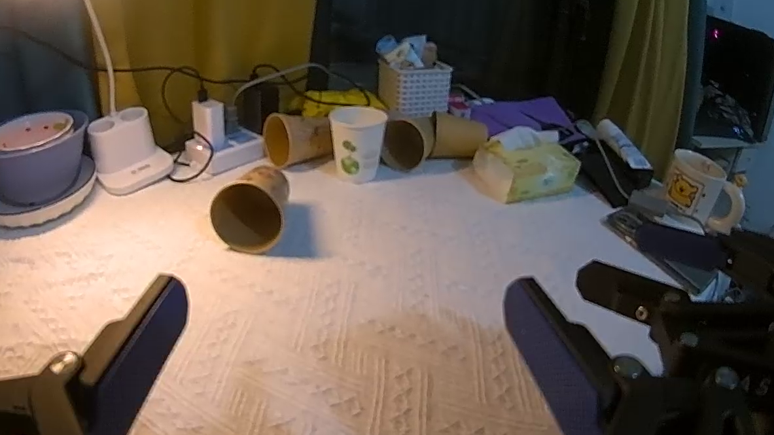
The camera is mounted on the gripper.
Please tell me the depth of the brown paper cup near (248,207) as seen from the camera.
40.1 cm
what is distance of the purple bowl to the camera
35.1 cm
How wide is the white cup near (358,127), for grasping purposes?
6.0 cm
